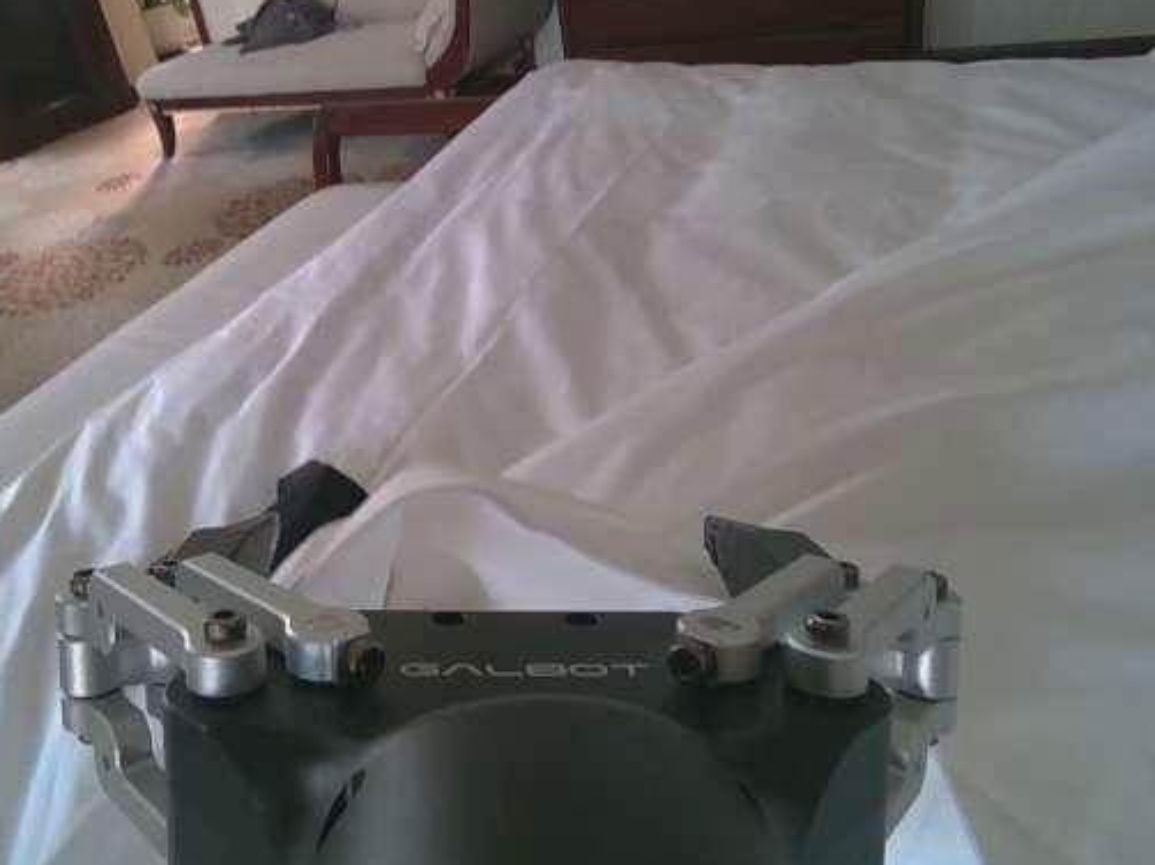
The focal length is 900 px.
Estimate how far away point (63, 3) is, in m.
4.700
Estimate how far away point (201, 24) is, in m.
4.493
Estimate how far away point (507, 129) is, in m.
1.438
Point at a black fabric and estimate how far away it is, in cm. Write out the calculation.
Location: (293, 19)
Endpoints: (235, 29), (333, 11)
Size in pixels = sqrt((333 - 235)^2 + (29 - 11)^2) = 100 px
Physical size: about 45.1 cm
Depth = focal length * physical size / size in pixels = 900 * 45.1 / 100 = 405.9 cm
